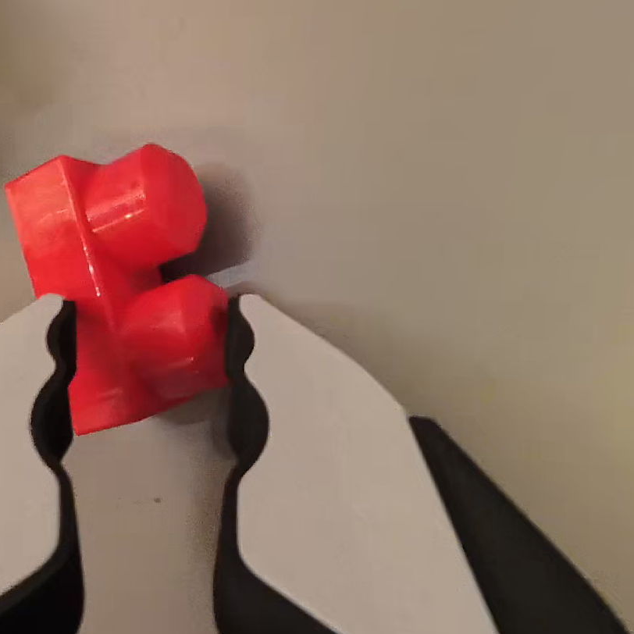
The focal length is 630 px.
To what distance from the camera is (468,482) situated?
0.293 feet

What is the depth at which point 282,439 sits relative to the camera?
8.9 cm

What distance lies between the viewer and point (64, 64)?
16.8 centimetres

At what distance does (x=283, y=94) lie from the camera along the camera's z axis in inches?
6.36

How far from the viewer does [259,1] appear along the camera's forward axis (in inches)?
6.35

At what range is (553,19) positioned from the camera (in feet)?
0.51

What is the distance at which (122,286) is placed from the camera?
0.14 metres

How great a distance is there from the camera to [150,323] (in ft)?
0.43

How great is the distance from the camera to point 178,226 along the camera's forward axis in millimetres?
139
